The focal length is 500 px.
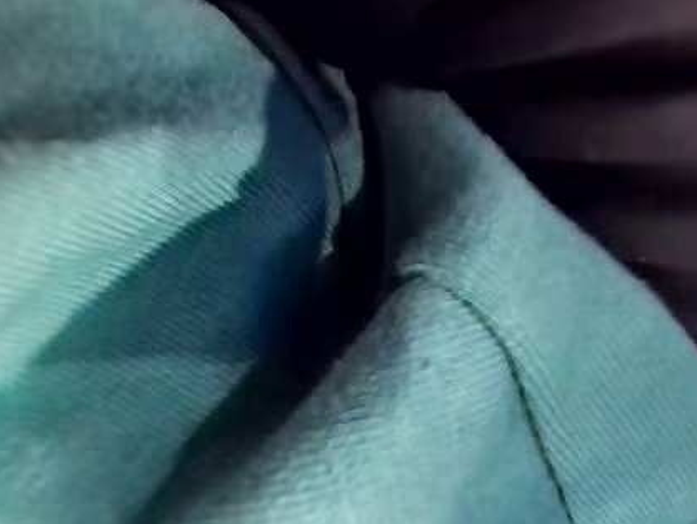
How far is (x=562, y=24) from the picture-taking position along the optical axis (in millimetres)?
54

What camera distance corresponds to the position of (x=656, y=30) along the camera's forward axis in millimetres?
50

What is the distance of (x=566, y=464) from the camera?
0.054m

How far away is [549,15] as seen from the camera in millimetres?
54

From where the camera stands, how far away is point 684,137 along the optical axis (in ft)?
0.177

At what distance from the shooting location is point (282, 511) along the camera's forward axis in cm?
4.3

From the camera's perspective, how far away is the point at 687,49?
5.0 cm
